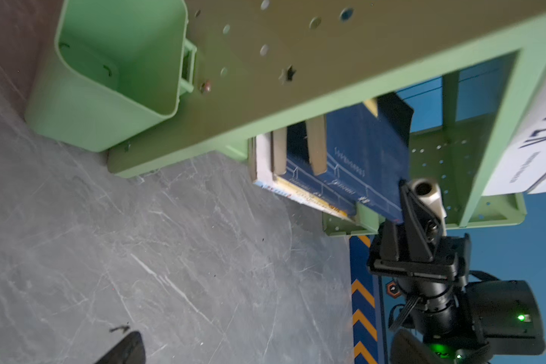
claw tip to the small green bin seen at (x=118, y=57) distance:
24 cm
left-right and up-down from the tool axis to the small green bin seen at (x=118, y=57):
left: 13 cm, then up: 9 cm
